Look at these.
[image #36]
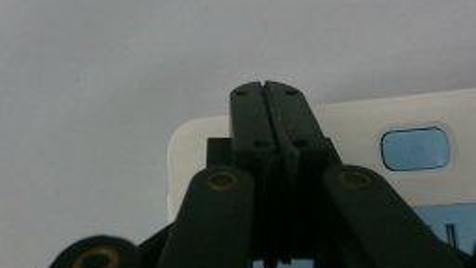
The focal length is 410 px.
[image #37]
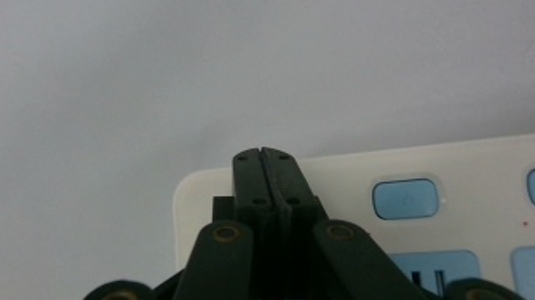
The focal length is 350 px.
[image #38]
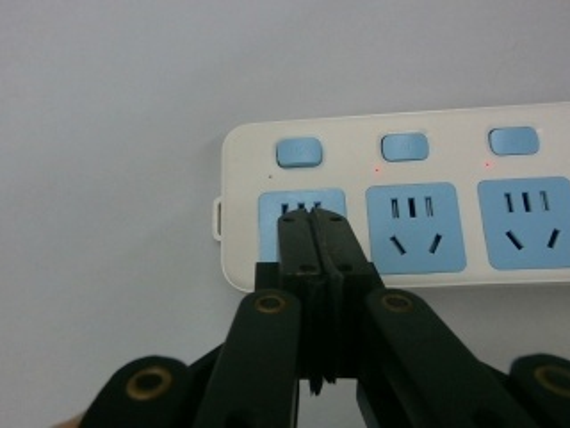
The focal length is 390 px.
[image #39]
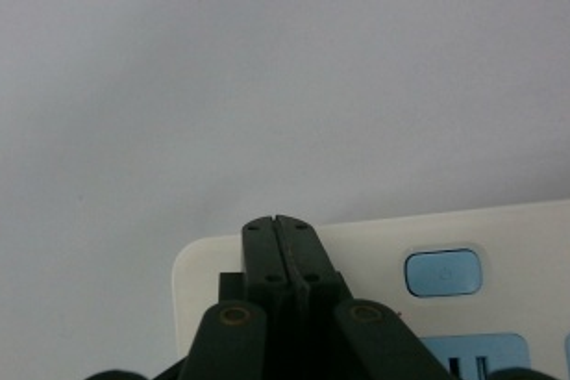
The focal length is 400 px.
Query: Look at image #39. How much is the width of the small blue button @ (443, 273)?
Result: 1.1 centimetres
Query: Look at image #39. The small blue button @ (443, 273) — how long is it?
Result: 1.8 centimetres
